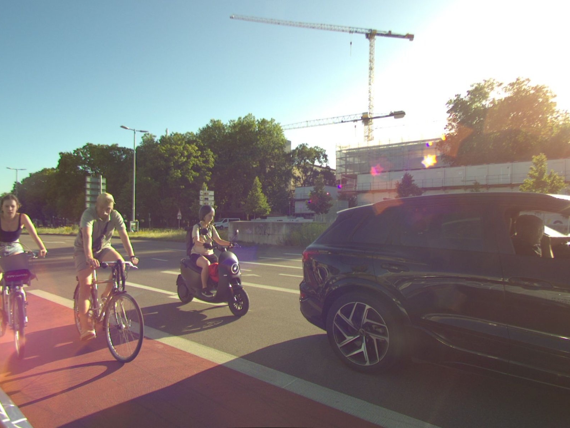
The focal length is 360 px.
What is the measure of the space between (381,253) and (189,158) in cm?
7214

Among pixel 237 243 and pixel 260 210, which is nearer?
pixel 237 243

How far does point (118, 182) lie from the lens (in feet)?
250

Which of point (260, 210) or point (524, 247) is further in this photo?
point (260, 210)

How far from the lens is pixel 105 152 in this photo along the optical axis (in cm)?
7442

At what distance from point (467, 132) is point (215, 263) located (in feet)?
186

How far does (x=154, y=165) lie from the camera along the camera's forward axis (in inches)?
2542

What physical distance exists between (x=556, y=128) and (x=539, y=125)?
1.97 m

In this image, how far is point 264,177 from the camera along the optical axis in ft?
260

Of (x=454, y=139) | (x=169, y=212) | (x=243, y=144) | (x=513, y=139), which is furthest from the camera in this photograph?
(x=243, y=144)

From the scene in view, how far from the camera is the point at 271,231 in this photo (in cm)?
1692

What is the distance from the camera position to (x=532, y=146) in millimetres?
49221

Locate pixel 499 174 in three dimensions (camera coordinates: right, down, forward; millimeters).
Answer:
(25682, -4592, 43767)

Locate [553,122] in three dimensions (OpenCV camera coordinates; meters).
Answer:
(34.29, -11.44, 46.94)

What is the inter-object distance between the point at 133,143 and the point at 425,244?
2934cm

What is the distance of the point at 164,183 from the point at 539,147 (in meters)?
58.6

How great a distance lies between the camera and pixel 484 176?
44.6 m

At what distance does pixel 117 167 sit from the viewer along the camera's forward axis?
74658mm

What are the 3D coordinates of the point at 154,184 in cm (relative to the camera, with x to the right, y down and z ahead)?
(-2377, -522, 6364)

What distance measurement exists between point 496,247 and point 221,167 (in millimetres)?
69302

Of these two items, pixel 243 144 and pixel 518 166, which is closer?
pixel 518 166

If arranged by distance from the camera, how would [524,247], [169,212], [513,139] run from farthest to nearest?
[169,212] > [513,139] > [524,247]

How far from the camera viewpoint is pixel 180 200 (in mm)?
63284
